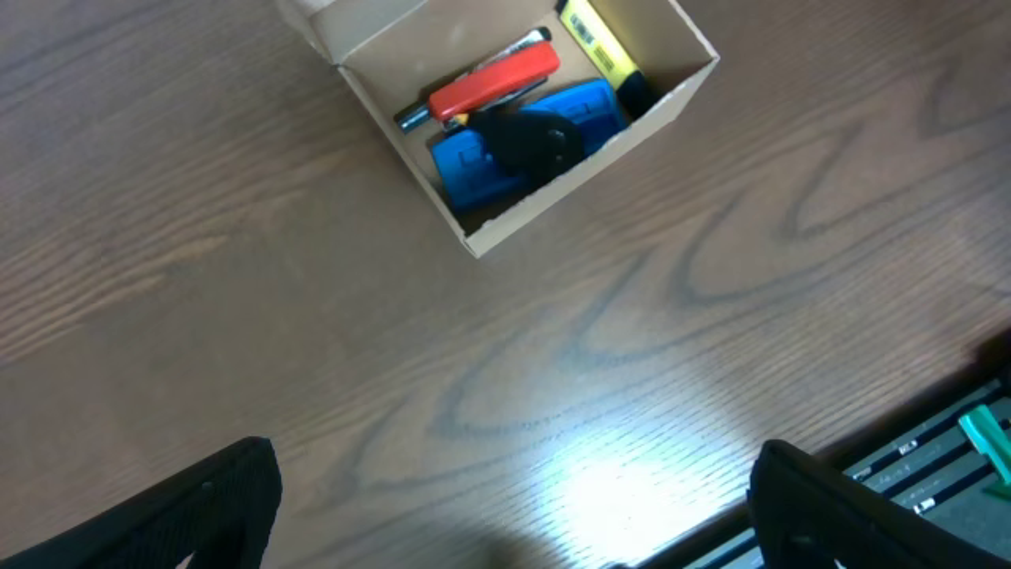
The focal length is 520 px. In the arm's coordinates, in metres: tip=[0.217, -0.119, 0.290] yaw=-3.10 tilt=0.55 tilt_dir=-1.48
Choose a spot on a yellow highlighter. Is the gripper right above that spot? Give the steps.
Yellow highlighter: pixel (620, 65)
Spot straight below the gripper: (516, 365)
Offset right in the image ≈ 0.076 m
Offset up in the image ≈ 0.227 m
Image right, in the arm's axes = (cos(yaw), sin(yaw)) = (cos(-3.10), sin(-3.10)) = (-0.999, -0.042)
Image up, in the arm's axes = (-sin(yaw), cos(yaw)) = (0.042, -0.999)
Move = offset right · image right + offset up · image up = 0.076 · (-0.999, -0.042) + 0.227 · (0.042, -0.999) = (-0.066, -0.230) m
Target = tip + move = (0.217, -0.119) + (-0.066, -0.230) = (0.151, -0.349) m
Distance to move = √((-0.066)² + (-0.230)²) = 0.239 m
Lined up (within 0.02 m)? 0.239 ≥ 0.02, so no
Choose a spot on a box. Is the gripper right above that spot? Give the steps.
Box: pixel (402, 45)
Spot straight below the gripper: (516, 365)
Offset right in the image ≈ -0.075 m
Offset up in the image ≈ 0.205 m
Image right, in the arm's axes = (cos(yaw), sin(yaw)) = (cos(-3.10), sin(-3.10)) = (-0.999, -0.042)
Image up, in the arm's axes = (-sin(yaw), cos(yaw)) = (0.042, -0.999)
Move = offset right · image right + offset up · image up = -0.075 · (-0.999, -0.042) + 0.205 · (0.042, -0.999) = (0.084, -0.202) m
Target = tip + move = (0.217, -0.119) + (0.084, -0.202) = (0.301, -0.321) m
Distance to move = √(0.084² + (-0.202)²) = 0.219 m
Lined up (within 0.02 m)? 0.219 ≥ 0.02, so no
